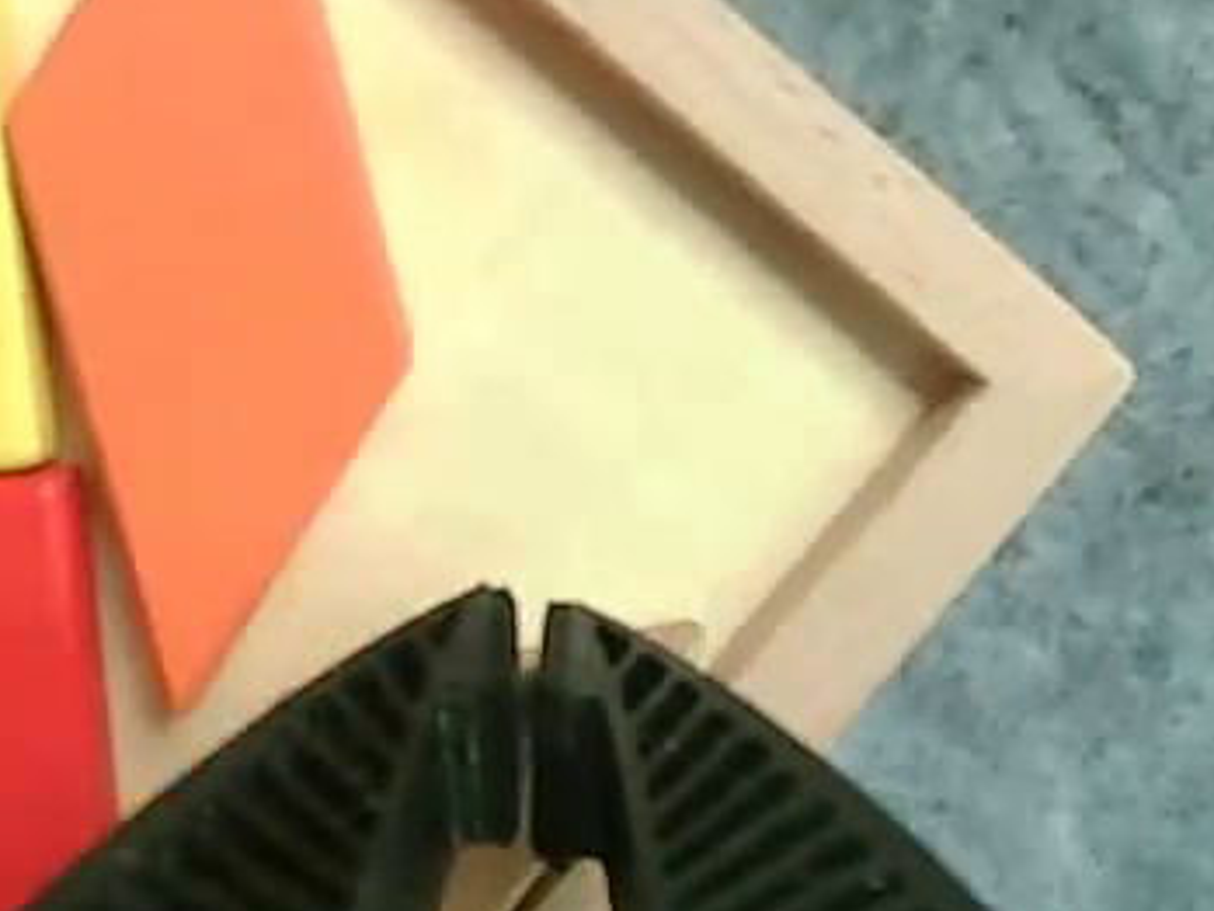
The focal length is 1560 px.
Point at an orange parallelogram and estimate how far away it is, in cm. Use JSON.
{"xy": [203, 328], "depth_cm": 11.9}
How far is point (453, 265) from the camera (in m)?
0.13
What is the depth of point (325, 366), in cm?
12.0
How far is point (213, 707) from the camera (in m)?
0.13
